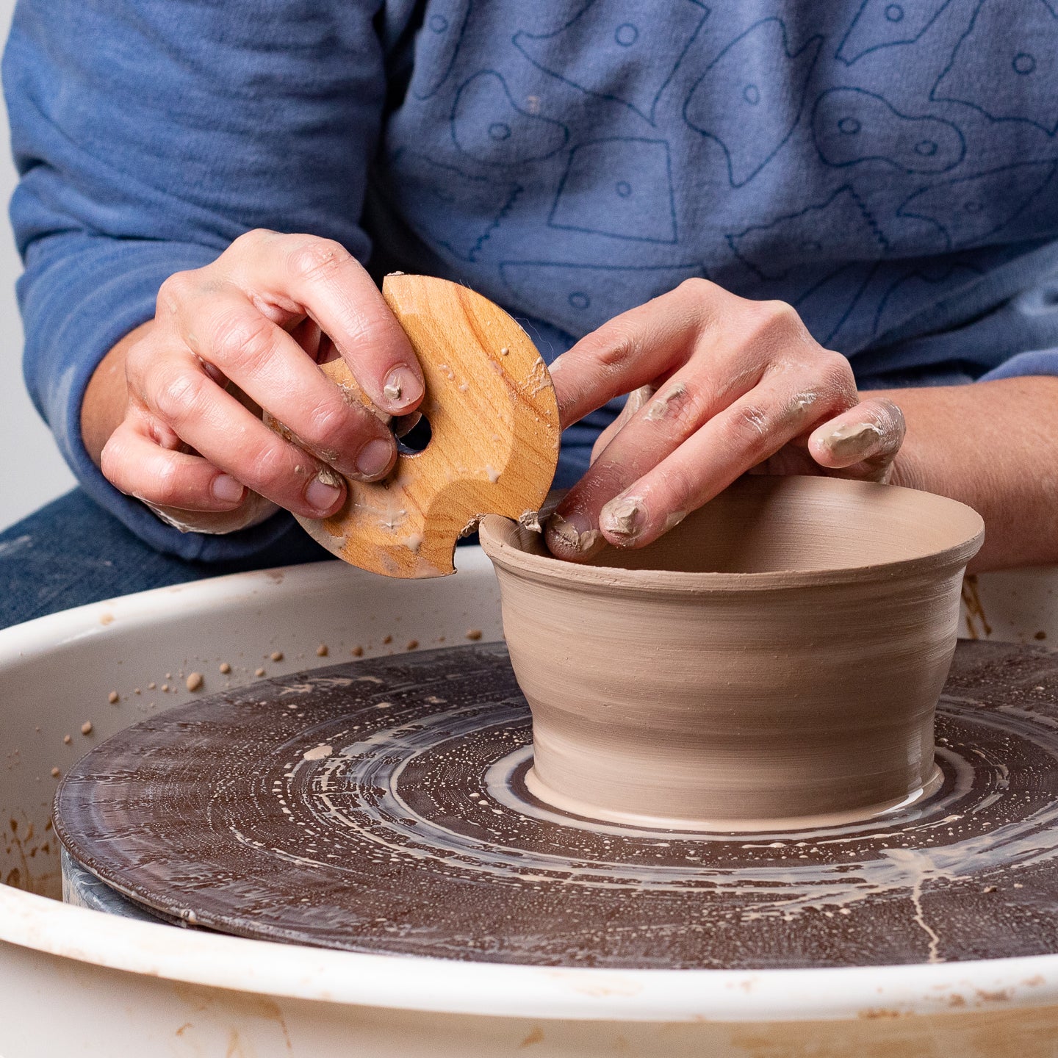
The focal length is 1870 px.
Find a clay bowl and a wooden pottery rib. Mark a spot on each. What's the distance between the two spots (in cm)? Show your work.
Clay bowl: at (743, 655), depth ~ 54.7 cm
Wooden pottery rib: at (464, 437), depth ~ 60.4 cm
Offset across the image ~ 10.6 cm
Depth offset = 60.4 - 54.7 = 5.7 cm
Straight-line distance = sqrt(offset across the image**2 + depth offset**2) = sqrt(10.6**2 + 5.7**2) = 12.0 cm
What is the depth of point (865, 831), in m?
0.556
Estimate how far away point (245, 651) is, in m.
0.761
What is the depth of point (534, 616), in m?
0.578
